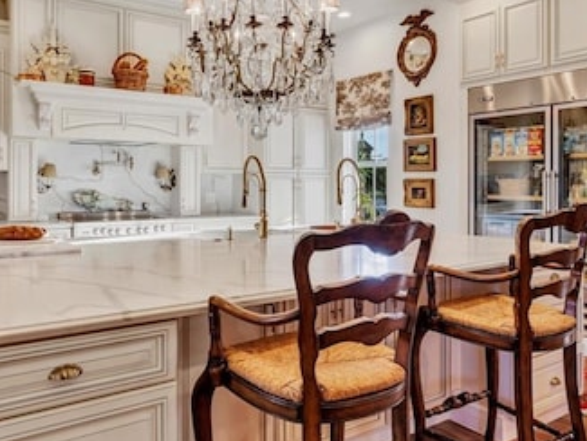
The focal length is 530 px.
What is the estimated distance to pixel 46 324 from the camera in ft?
4.11

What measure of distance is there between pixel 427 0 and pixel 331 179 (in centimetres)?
218

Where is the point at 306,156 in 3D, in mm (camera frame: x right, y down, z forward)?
(125, -731, 5881)

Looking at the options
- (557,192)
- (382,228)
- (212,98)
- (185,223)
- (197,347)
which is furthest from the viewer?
(185,223)

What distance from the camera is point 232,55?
8.39 ft

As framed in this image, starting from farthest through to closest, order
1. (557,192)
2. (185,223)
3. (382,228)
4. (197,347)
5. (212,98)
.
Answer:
(185,223), (557,192), (212,98), (197,347), (382,228)

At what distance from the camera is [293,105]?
2.88 metres

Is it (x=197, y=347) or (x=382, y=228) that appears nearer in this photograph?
(x=382, y=228)

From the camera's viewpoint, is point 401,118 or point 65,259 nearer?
point 65,259

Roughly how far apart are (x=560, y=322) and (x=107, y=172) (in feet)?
13.3

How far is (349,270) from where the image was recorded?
195cm

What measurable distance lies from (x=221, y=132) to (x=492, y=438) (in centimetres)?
373

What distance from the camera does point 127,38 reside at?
14.8 ft

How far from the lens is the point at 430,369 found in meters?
2.63

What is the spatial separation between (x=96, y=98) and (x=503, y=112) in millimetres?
3299

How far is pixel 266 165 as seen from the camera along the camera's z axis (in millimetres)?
5636

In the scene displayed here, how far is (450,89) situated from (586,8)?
121 cm

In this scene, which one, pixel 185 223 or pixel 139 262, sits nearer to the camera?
pixel 139 262

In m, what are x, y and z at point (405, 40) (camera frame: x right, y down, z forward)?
(1.05, -1.72, 4.98)

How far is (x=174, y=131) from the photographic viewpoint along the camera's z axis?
187 inches

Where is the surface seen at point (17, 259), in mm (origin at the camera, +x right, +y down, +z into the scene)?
(-1134, 154, 2123)

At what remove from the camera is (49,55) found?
13.0 ft

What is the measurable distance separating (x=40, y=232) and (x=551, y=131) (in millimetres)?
3485
